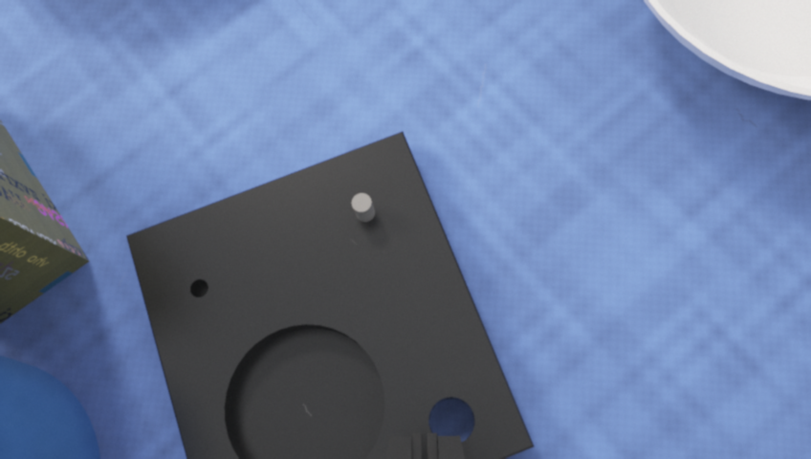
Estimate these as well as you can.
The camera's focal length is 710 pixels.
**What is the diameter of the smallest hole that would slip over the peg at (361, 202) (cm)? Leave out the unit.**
0.5

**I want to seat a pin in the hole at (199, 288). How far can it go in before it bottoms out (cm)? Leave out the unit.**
0.4

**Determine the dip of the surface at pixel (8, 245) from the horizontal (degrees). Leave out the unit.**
90

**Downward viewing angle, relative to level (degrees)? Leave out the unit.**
73

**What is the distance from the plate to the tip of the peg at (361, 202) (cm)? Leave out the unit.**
0.8

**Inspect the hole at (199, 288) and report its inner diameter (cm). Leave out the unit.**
0.5

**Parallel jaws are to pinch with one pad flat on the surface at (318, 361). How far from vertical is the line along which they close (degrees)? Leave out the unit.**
0

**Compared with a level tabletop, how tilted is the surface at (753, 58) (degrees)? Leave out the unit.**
0

